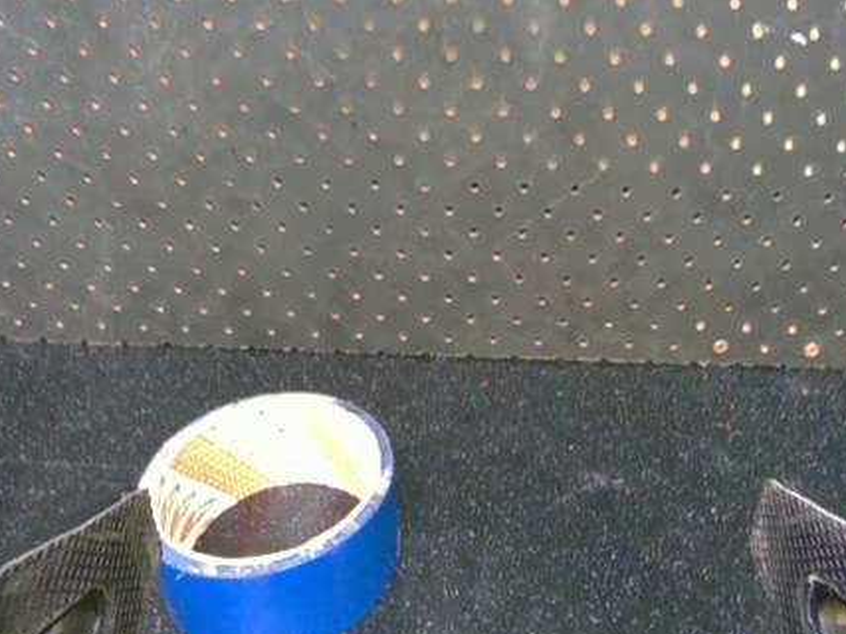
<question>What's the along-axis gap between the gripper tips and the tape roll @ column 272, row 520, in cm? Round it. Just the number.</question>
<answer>10</answer>
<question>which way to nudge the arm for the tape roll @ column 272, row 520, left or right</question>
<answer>left</answer>
